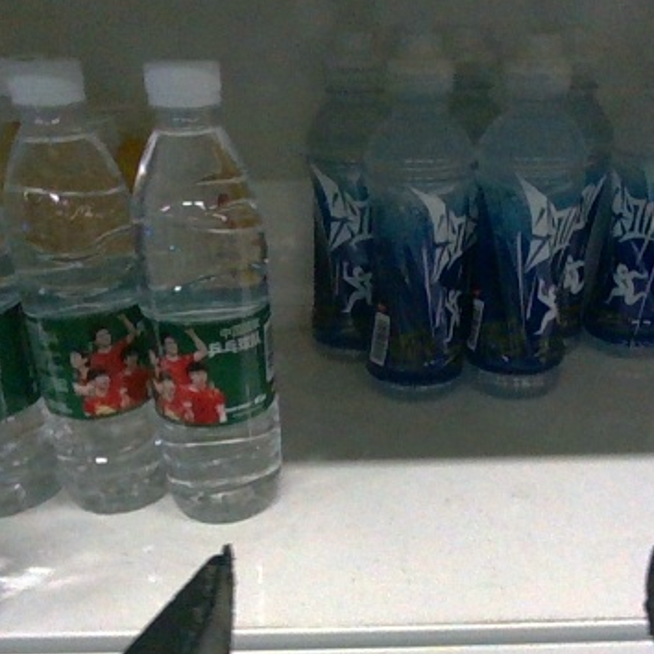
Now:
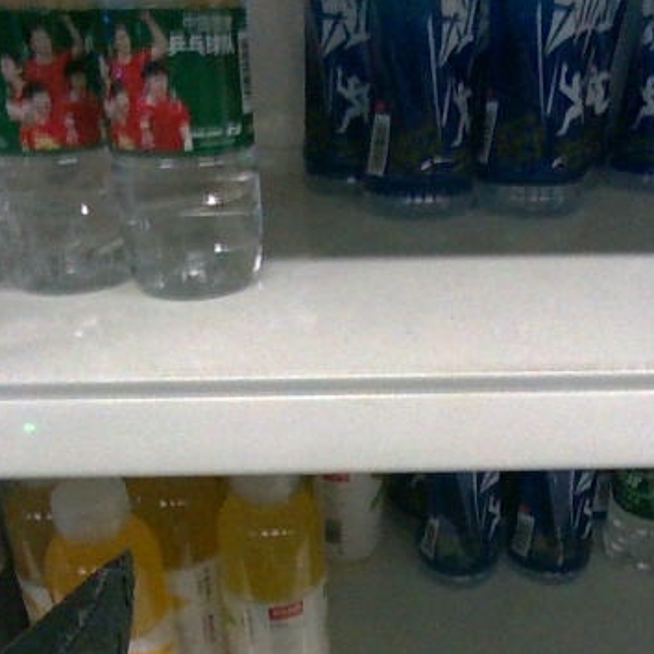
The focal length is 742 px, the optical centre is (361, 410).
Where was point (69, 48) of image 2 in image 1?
[124, 337]
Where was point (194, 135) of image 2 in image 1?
[228, 410]
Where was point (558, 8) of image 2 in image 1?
[535, 238]
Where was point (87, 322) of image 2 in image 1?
[138, 553]
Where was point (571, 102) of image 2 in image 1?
[548, 308]
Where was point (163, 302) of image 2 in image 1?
[199, 524]
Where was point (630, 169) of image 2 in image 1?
[604, 337]
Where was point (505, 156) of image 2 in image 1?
[491, 345]
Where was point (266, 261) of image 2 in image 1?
[284, 465]
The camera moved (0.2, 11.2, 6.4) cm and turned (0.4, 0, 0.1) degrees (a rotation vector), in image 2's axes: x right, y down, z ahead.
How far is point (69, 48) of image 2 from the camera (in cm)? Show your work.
Match in image 1: (124, 337)
Lens distortion: small
Without the rotation = (124, 337) rotated by (-0.4, 0, -0.1) degrees = (124, 343)
Parallax in y = 343 - 48 = 295 px
Pixels from centre = 343 - 410 = -67 px
Depth = (focal length * move down - pixels from centre * move ahead) / parallax = (742 * 11.2 - (-67) * 6.4) / 295 = (8310.4 - (-428.8)) / 295 = 8739.2 / 295 = 29.6 cm
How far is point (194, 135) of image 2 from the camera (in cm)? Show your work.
Match in image 1: (228, 410)
Lens distortion: small
Without the rotation = (228, 410) rotated by (-0.4, 0, -0.1) degrees = (228, 415)
Parallax in y = 415 - 135 = 280 px
Pixels from centre = 415 - 410 = 5 px
Depth = (focal length * move down - pixels from centre * move ahead) / parallax = (742 * 11.2 - 5 * 6.4) / 280 = (8310.4 - 32) / 280 = 8278.4 / 280 = 29.6 cm
